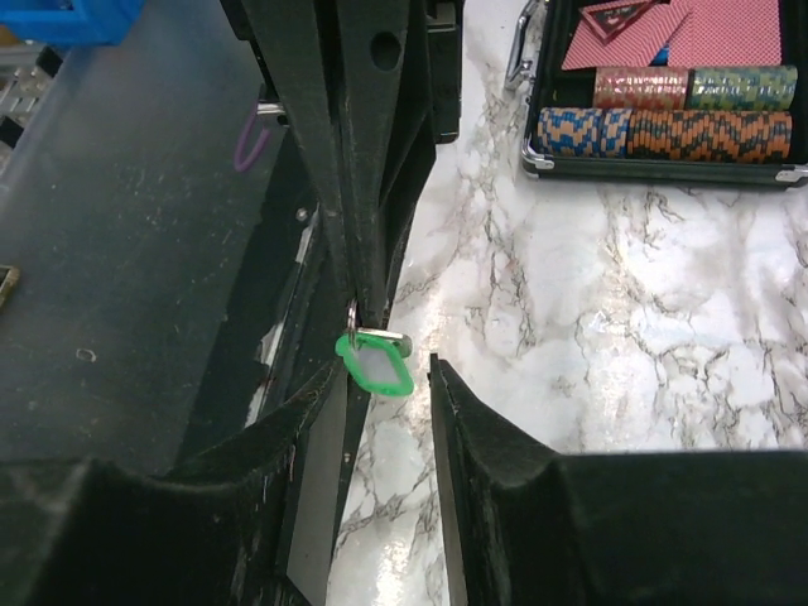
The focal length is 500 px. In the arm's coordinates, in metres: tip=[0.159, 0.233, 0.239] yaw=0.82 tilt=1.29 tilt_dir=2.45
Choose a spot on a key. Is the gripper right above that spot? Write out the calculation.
Key: pixel (374, 354)
Going straight down, the gripper lands at: (407, 393)
Error right in the picture ~ -0.008 m
Error up in the picture ~ 0.010 m
Picture right, in the arm's axes = (cos(yaw), sin(yaw)) = (cos(0.82), sin(0.82)) = (0.682, 0.731)
Picture up, in the arm's axes = (-sin(yaw), cos(yaw)) = (-0.731, 0.682)
Move = error right * picture right + error up * picture up = -0.008 * (0.682, 0.731) + 0.010 * (-0.731, 0.682) = (-0.013, 0.001) m
New position = tip + move = (0.159, 0.233) + (-0.013, 0.001) = (0.146, 0.234) m
Distance to move = sqrt((-0.013)**2 + 0.001**2) = 0.013 m
Lined up (within 0.02 m)? 0.013 < 0.02, so yes
